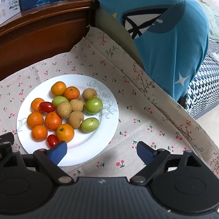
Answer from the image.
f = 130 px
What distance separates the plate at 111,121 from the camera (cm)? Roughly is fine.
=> About 22 cm.
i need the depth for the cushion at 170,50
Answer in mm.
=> About 140 mm.
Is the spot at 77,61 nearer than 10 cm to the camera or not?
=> Nope.
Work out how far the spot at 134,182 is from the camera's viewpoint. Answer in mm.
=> About 55 mm.
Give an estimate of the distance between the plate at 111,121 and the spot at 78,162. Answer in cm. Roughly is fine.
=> About 9 cm.
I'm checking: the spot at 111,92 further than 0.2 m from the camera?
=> Yep.
